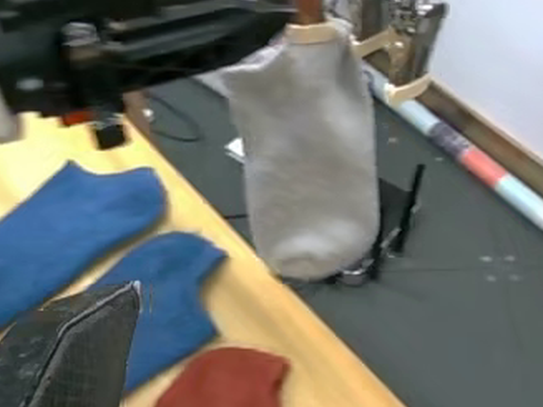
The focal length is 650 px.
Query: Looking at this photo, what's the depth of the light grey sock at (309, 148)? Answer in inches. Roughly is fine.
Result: around 14 inches
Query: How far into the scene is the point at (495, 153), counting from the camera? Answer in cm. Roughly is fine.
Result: around 129 centimetres
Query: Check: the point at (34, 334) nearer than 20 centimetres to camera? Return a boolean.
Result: true
